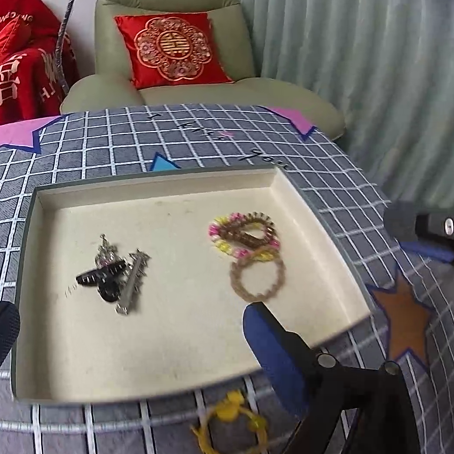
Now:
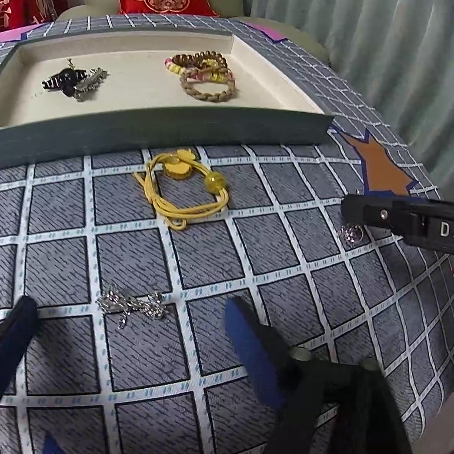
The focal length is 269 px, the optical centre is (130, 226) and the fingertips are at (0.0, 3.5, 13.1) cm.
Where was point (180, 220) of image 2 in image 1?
out of view
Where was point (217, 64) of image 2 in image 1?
[264, 231]
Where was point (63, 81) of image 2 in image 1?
[101, 281]
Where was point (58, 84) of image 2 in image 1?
[95, 280]
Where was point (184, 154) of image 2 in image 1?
[234, 397]
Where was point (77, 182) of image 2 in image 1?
[137, 432]
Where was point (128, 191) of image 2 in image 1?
[183, 439]
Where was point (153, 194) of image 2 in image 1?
[207, 449]
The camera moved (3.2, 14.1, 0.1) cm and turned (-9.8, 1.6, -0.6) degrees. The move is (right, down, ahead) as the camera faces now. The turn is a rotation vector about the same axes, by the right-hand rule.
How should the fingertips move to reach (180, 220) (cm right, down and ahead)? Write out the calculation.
In image 1: out of view, so can't triangulate
Depth by eye: about 14.8 cm
Right of the camera = (x - centre x) * depth / focal length = (180 - 130) * 14.8 / 269 = 2.8 cm
Down from the camera = (y - centre y) * depth / focal length = (220 - 226) * 14.8 / 269 = -0.3 cm
Offset = (right, down, depth) - fingertips = (2.8, -0.3, 14.8) - (0.0, 3.5, 13.1) = (2.8, -3.8, 1.7) cm
Between the fingers? no
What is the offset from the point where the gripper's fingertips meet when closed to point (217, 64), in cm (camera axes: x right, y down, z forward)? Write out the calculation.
In image 1: (264, 231)
Lens distortion: too large to triangulate
Depth by eye: about 24.6 cm
Right of the camera: about 9.6 cm
Down from the camera: about -17.9 cm
Offset = (right, down, depth) - fingertips = (9.6, -17.9, 24.6) - (0.0, 3.5, 13.1) = (9.6, -21.4, 11.5) cm
Between the fingers? no
